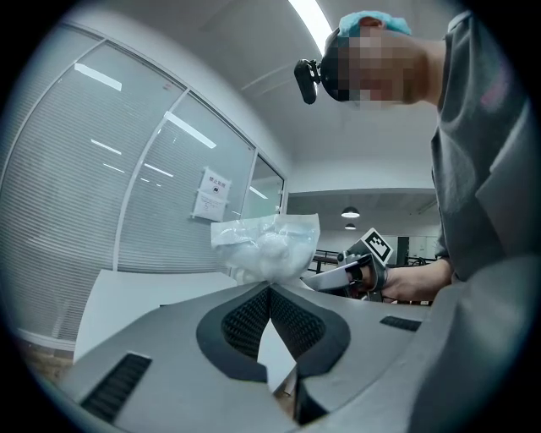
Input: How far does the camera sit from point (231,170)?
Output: About 133.3 centimeters.
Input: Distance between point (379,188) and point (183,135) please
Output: Just about 262.1 centimeters.
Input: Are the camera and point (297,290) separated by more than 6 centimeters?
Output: Yes
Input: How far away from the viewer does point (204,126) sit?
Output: 102.1 centimeters, roughly.
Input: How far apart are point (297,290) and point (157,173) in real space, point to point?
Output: 113.9 centimeters
